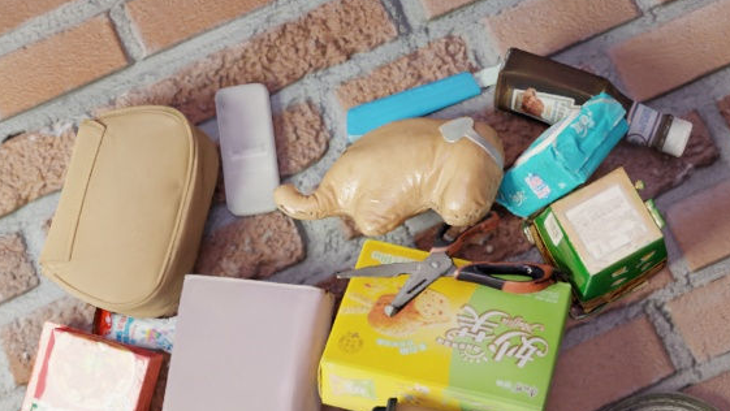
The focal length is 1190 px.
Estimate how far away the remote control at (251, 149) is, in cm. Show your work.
Edge pixels: (240, 84), (256, 215)
Physical size parallel to the image plane ≈ 13.4 cm
Apparent size = √((256 - 240)² + (215 - 84)²) = 132 px
Distance from the camera = focal length · physical size / apparent size = 1190 · 13.4 / 132 = 120.8 cm
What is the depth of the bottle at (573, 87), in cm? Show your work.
Edge pixels: (497, 74), (690, 136)
Physical size parallel to the image plane ≈ 20.0 cm
Apparent size = √((690 - 497)² + (136 - 74)²) = 203 px
Distance from the camera = focal length · physical size / apparent size = 1190 · 20.0 / 203 = 117.2 cm
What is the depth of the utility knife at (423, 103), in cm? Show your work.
Edge pixels: (346, 126), (497, 74)
Physical size parallel to the image plane ≈ 16.4 cm
Apparent size = √((497 - 346)² + (126 - 74)²) = 160 px
Distance from the camera = focal length · physical size / apparent size = 1190 · 16.4 / 160 = 122.0 cm
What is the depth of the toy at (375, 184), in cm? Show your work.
Edge pixels: (273, 192), (503, 169)
Physical size parallel to the image plane ≈ 22.6 cm
Apparent size = √((503 - 273)² + (192 - 169)²) = 231 px
Distance from the camera = focal length · physical size / apparent size = 1190 · 22.6 / 231 = 116.4 cm
